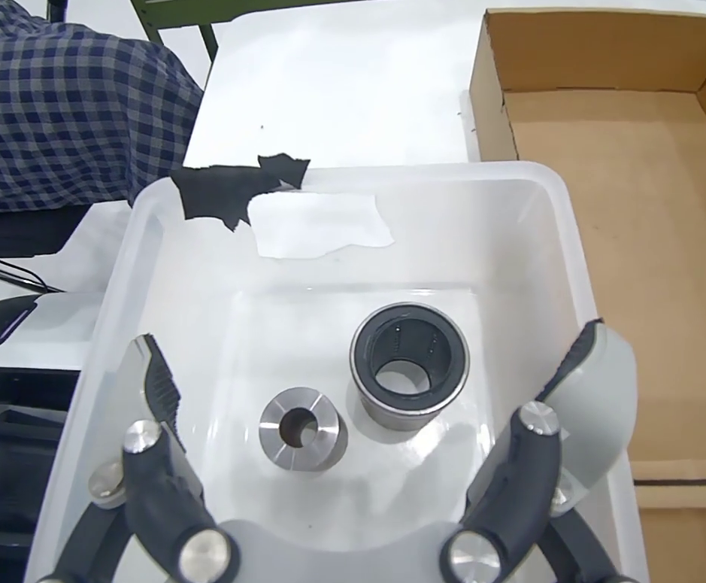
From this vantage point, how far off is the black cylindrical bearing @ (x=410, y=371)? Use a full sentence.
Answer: The distance between the lens and the black cylindrical bearing @ (x=410, y=371) is 22.1cm.
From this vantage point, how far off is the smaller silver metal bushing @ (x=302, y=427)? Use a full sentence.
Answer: The distance between the lens and the smaller silver metal bushing @ (x=302, y=427) is 17.3cm.
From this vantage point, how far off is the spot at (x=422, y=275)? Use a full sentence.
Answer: The distance between the lens and the spot at (x=422, y=275) is 23.7cm.
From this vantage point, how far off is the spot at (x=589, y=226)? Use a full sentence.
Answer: The distance between the lens and the spot at (x=589, y=226) is 25.3cm.
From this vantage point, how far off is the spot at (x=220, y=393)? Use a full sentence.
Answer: The distance between the lens and the spot at (x=220, y=393) is 22.8cm.
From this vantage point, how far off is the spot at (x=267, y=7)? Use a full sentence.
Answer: The distance between the lens and the spot at (x=267, y=7) is 75.2cm.
